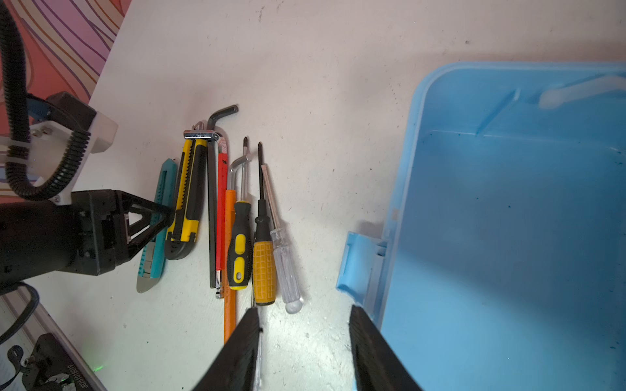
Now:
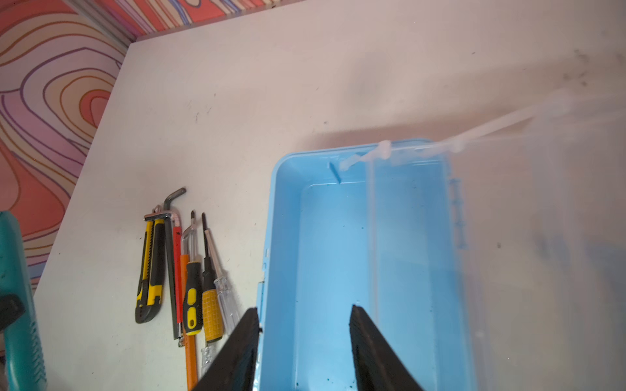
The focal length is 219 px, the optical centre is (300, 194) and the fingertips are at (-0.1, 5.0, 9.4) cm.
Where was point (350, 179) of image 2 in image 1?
[498, 131]
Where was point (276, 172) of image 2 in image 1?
[427, 90]
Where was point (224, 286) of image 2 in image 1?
[283, 241]
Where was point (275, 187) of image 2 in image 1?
[421, 115]
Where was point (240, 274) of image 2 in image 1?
[305, 231]
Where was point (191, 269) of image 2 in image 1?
[241, 210]
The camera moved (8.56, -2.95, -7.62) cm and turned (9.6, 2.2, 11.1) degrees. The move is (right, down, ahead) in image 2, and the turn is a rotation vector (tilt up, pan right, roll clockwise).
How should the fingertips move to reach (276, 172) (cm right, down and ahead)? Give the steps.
In image 1: (427, 90)
Lens distortion: small
Corrected for the turn = (427, 90) rotated by (-9.6, -2.2, -11.1) degrees = (391, 114)
Shift in x = 391 - 276 = 115 px
Pixels from centre = 391 - 300 = 91 px
Depth = (focal length · move right - pixels from centre · move ahead) / shift = (219 · 8.56 - 91 · (-7.62)) / 115 = (1874.64 - (-693.42)) / 115 = 2568.06 / 115 = 22.3 cm
Right of the camera ≈ -2.5 cm
Down from the camera ≈ -2.1 cm
Offset = (right, down, depth) - fingertips = (-2.5, -2.1, 22.3) - (-0.1, 5.0, 9.4) = (-2.4, -7.1, 12.9) cm
Between the fingers? no
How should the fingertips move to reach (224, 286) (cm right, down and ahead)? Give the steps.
In image 1: (283, 241)
Lens distortion: small
Corrected for the turn = (283, 241) rotated by (-9.6, -2.2, -11.1) degrees = (287, 285)
Shift in x = 287 - 224 = 63 px
Pixels from centre = 287 - 300 = -13 px
Depth = (focal length · move right - pixels from centre · move ahead) / shift = (219 · 8.56 - (-13) · (-7.62)) / 63 = (1874.64 - 99.06) / 63 = 1775.58 / 63 = 28.2 cm
Right of the camera ≈ -9.7 cm
Down from the camera ≈ 11.1 cm
Offset = (right, down, depth) - fingertips = (-9.7, 11.1, 28.2) - (-0.1, 5.0, 9.4) = (-9.6, 6.1, 18.8) cm
Between the fingers? no
